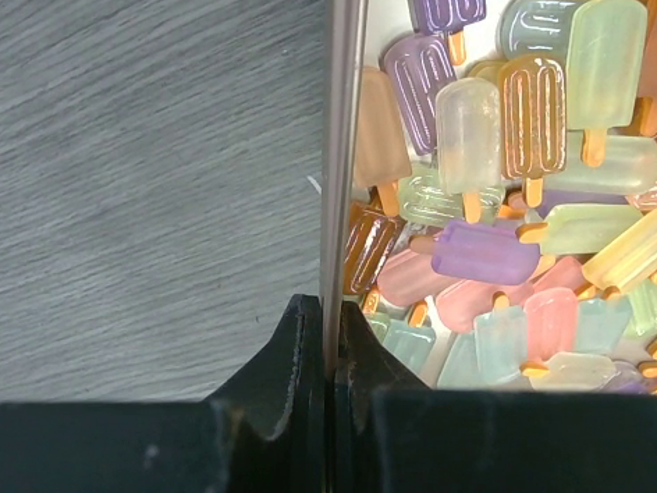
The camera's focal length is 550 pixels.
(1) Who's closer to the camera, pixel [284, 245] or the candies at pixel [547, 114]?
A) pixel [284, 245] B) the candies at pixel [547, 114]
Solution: B
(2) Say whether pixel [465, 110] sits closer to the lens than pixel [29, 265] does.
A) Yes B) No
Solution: A
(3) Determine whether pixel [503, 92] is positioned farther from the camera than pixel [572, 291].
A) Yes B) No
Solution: B
